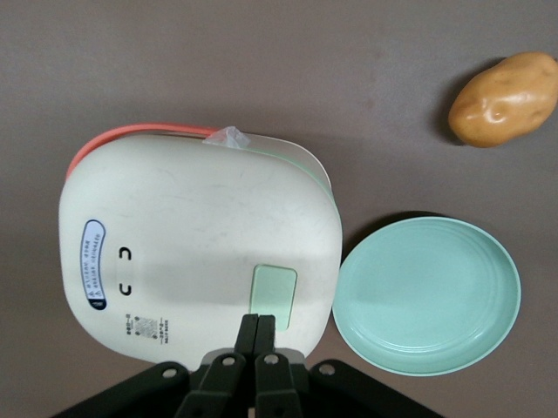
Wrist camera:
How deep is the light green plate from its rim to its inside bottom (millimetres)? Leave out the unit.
19
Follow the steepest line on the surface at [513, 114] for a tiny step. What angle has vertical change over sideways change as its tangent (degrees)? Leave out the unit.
7
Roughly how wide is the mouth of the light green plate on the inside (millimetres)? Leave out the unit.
178
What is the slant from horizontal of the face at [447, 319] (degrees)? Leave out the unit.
4
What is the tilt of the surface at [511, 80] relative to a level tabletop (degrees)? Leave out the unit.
30
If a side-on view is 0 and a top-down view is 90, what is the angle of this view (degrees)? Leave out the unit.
72
